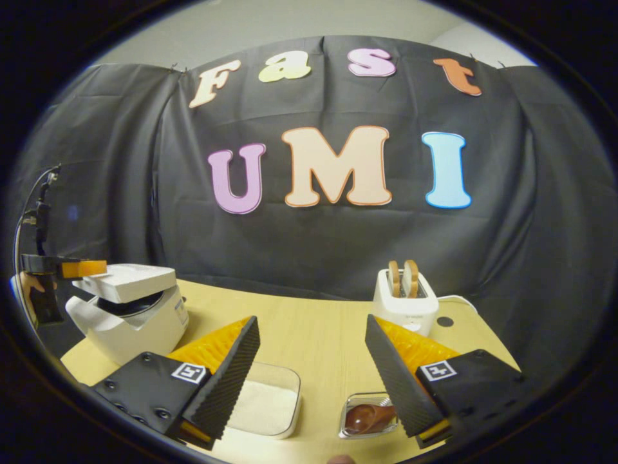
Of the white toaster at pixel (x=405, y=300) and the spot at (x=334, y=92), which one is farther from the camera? spot at (x=334, y=92)
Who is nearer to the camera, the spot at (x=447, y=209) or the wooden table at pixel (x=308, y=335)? wooden table at pixel (x=308, y=335)
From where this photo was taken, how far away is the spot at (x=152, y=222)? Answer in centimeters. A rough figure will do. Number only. 79
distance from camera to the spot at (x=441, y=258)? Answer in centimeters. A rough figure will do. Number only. 61
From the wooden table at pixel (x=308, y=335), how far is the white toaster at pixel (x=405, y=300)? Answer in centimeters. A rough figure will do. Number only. 27
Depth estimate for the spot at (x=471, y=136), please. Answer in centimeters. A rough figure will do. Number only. 50
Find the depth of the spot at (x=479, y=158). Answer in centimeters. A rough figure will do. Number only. 50
